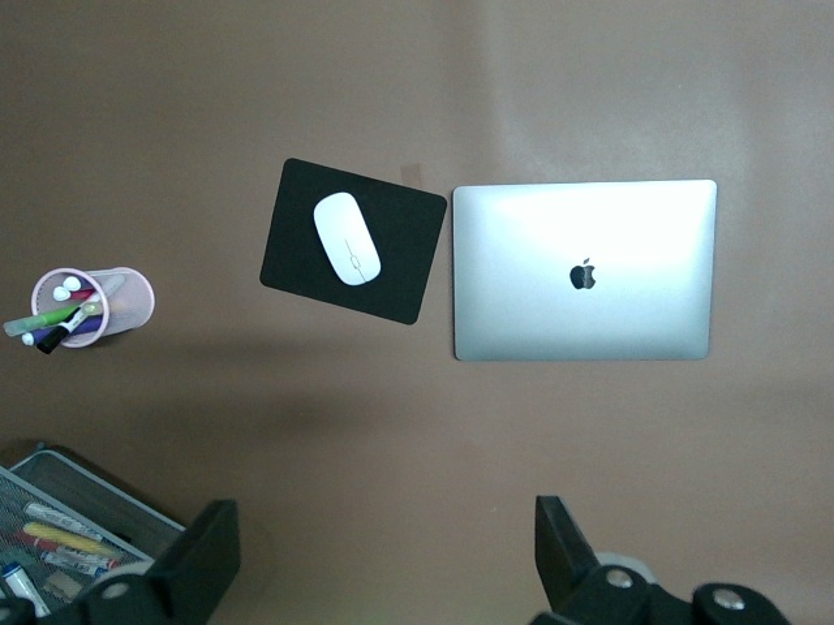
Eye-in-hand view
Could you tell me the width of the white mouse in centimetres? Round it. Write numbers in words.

Five centimetres.

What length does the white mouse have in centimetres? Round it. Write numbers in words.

Eleven centimetres.

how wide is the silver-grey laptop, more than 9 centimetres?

Yes.

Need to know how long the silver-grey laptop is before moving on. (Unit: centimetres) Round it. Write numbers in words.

Thirty centimetres.

